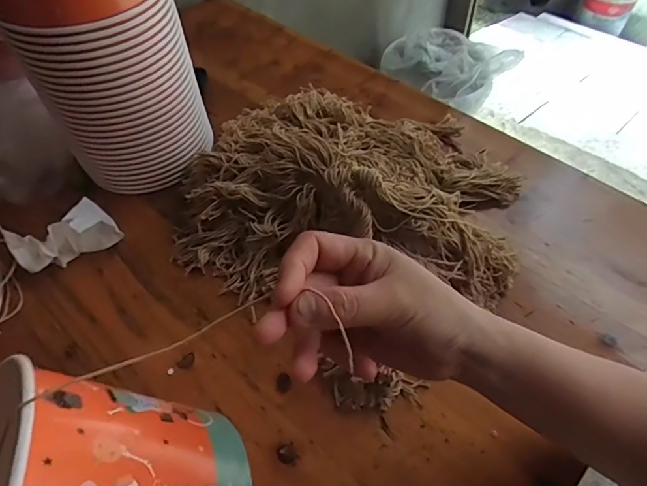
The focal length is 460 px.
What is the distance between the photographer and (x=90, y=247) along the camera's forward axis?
48.5 centimetres

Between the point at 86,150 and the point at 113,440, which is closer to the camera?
the point at 113,440

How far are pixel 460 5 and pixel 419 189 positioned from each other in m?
1.282

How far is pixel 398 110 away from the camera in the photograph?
2.145ft

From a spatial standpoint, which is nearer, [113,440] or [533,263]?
[113,440]

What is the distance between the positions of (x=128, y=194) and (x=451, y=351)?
43.9 centimetres

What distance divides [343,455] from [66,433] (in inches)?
8.78

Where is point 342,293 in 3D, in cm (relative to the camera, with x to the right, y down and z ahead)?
(1.0, 2.5, 22.9)

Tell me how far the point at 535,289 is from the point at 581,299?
4.2cm

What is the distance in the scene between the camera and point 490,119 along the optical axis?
5.612ft

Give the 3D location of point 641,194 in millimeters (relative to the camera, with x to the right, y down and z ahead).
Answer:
(967, -146, 1385)

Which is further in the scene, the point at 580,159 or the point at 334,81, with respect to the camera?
the point at 580,159

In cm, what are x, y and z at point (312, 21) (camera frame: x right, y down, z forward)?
(-2.8, -54.9, 113.3)

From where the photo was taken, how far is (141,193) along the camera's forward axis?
0.543m

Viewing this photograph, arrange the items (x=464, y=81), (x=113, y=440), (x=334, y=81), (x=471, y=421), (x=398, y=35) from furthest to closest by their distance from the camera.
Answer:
1. (x=398, y=35)
2. (x=464, y=81)
3. (x=334, y=81)
4. (x=471, y=421)
5. (x=113, y=440)

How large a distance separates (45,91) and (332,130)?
294 mm

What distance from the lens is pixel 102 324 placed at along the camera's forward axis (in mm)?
448

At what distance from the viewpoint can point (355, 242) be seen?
255 mm

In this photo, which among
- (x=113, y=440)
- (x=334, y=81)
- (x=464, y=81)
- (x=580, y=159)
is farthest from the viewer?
(x=580, y=159)

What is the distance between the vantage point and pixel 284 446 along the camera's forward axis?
37.7 centimetres

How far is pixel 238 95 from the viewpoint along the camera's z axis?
65.6 centimetres

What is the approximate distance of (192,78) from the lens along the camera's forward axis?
541 mm

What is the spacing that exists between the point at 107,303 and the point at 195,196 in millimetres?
141
